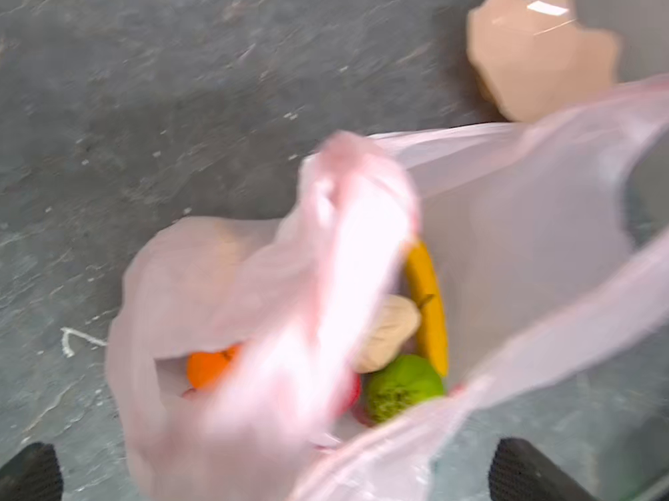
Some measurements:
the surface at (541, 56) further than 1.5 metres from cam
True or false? False
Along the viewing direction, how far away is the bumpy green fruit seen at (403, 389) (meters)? 0.416 metres
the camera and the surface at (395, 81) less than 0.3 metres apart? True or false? False
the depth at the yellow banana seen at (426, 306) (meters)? 0.457 metres
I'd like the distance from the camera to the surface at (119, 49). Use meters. 0.477 metres
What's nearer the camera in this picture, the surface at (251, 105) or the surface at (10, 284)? The surface at (10, 284)
